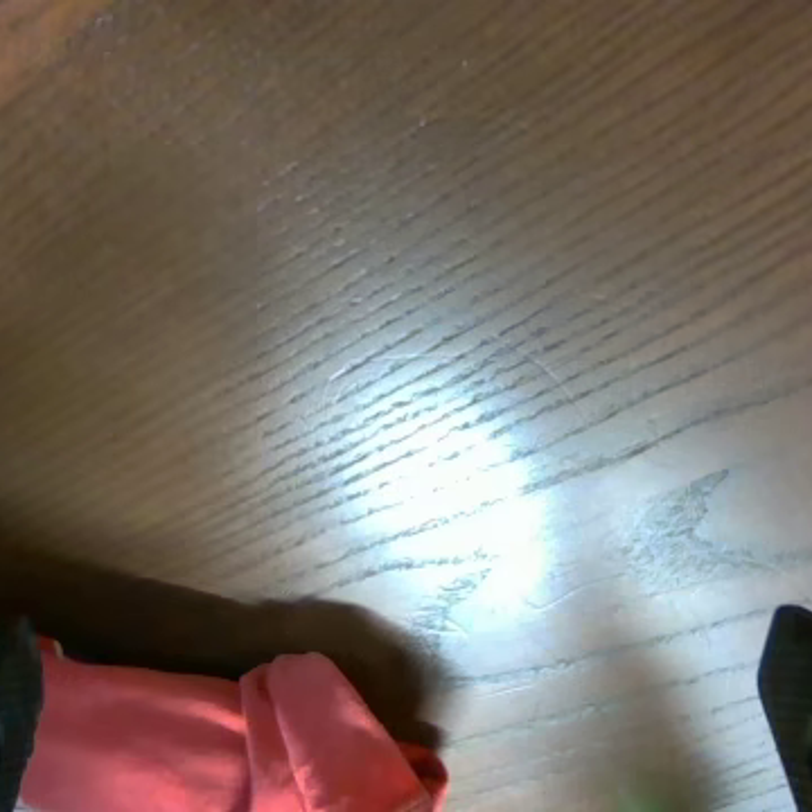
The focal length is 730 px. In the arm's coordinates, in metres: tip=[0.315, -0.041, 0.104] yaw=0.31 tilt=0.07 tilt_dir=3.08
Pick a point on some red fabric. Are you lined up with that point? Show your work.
Red fabric: pixel (159, 740)
Spot straight below the gripper: (424, 362)
Offset right in the image ≈ -0.078 m
Offset up in the image ≈ -0.115 m
Image right, in the arm's axes = (cos(yaw), sin(yaw)) = (cos(0.31), sin(0.31)) = (0.952, 0.305)
Image up, in the arm's axes = (-sin(yaw), cos(yaw)) = (-0.305, 0.952)
Move = offset right * image right + offset up * image up = -0.078 * (0.952, 0.305) + (-0.115) * (-0.305, 0.952) = (-0.039, -0.133) m
New position = tip + move = (0.315, -0.041) + (-0.039, -0.133) = (0.276, -0.174) m
Distance to move = sqrt((-0.039)^2 + (-0.133)^2) = 0.139 m
Lined up (within 0.02 m)? 0.139 >= 0.02, so no
